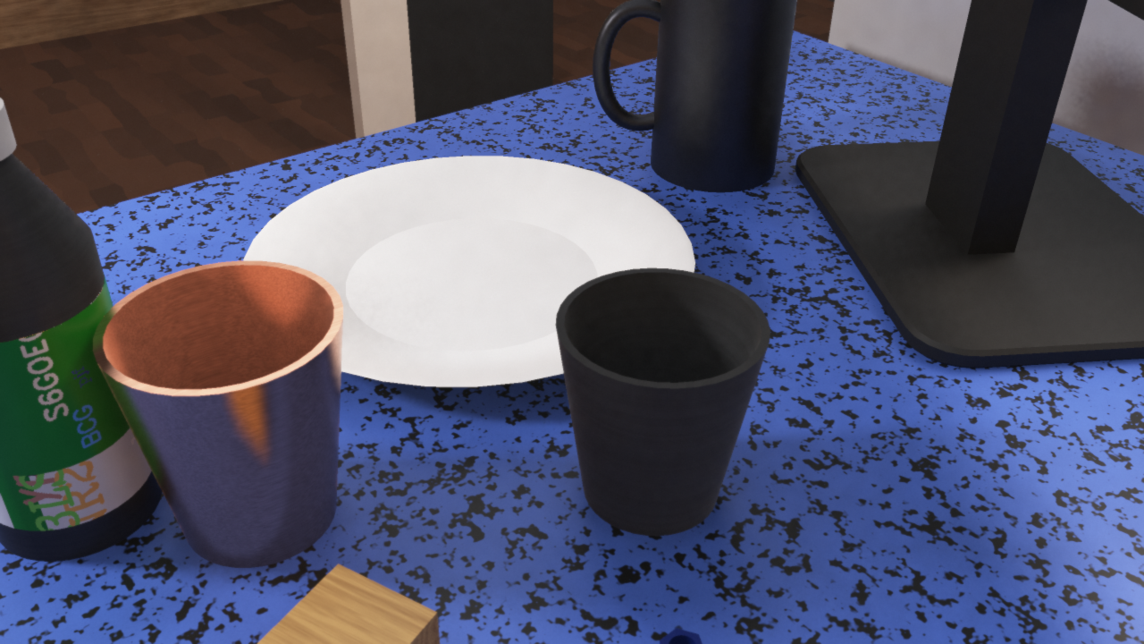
How far does the mug at pixel (708, 88) sit from the point at (701, 503)?

27.7 centimetres

How far does the point at (228, 301) sit from the plate at pixel (466, 261)?

17.2 centimetres

How far does the point at (736, 39) sit from the cup at pixel (243, 437)?

35.1 centimetres

How far does the point at (637, 33) sit from the point at (35, 52)?

161.6 centimetres

How far does the point at (650, 427) sit from the point at (214, 83)?

250.0 centimetres

